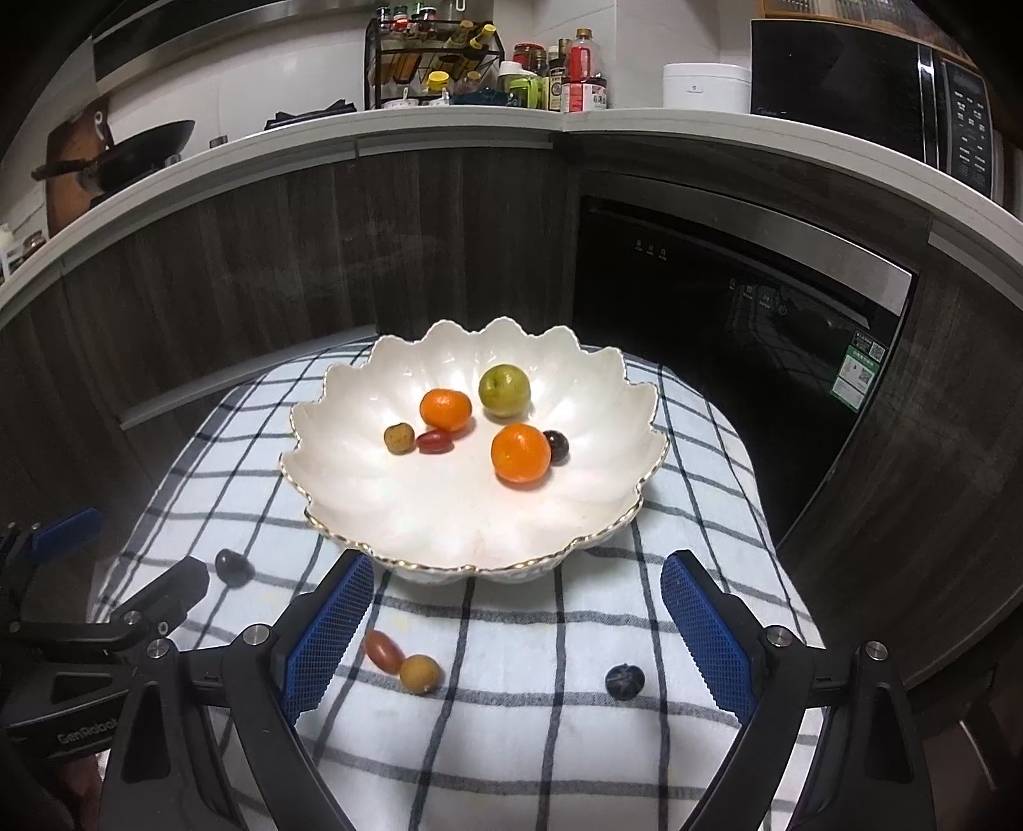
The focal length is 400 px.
the green round fruit grasp width (cm) ... 4.6
the green round fruit z distance from camera (cm) ... 34.2
Distance (the blueberry at (623, 682), the green round fruit at (502, 385)) (cm) ... 25.2
